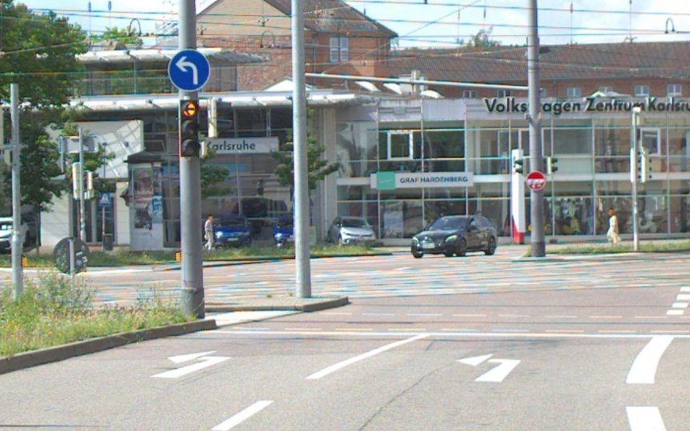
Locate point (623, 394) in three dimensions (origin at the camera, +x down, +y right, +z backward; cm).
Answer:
(149, 232, -2288)

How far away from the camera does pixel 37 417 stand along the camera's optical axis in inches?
760

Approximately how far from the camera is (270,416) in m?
19.6

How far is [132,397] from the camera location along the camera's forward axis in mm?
21907

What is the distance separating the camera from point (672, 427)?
1935 cm

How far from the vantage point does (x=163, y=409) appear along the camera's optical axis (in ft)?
66.7

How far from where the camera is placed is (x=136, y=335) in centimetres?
3062

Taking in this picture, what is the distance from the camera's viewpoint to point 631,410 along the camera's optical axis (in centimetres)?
2095

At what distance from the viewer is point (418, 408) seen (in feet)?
69.2

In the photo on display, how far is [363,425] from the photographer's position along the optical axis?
19178mm
